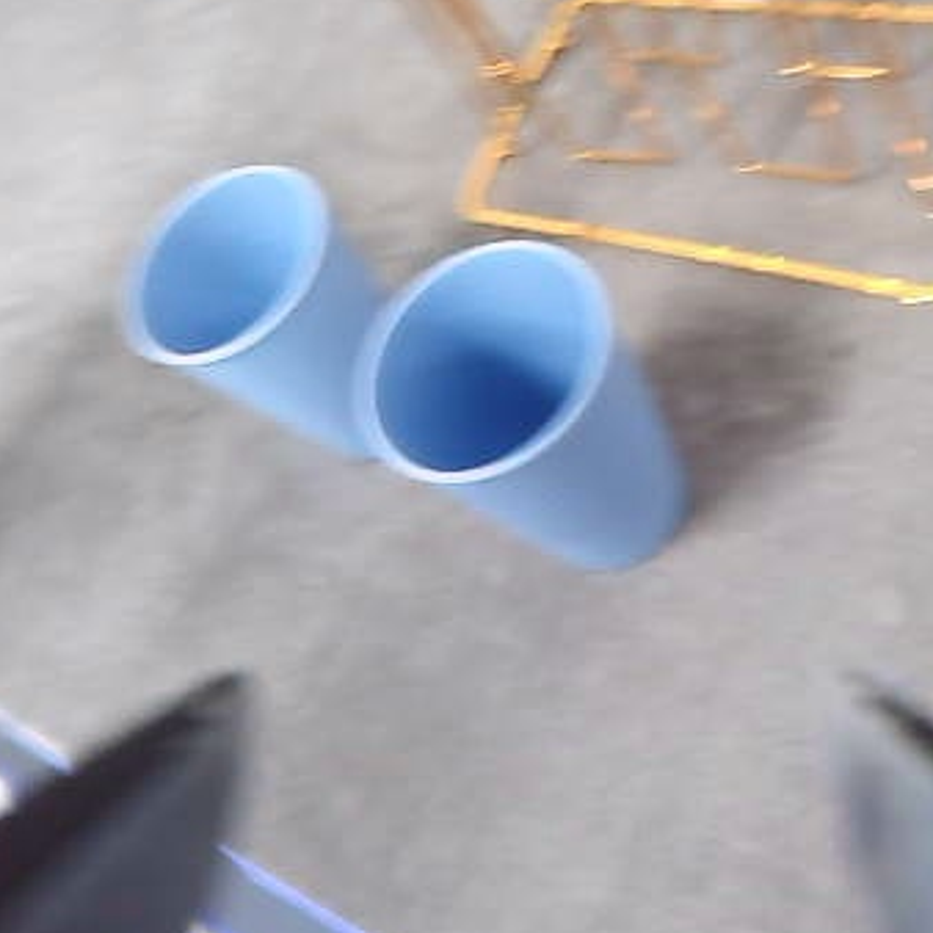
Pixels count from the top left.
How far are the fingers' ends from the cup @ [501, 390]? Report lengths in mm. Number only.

308

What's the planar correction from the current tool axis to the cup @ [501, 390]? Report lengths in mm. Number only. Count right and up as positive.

(-21, -62)

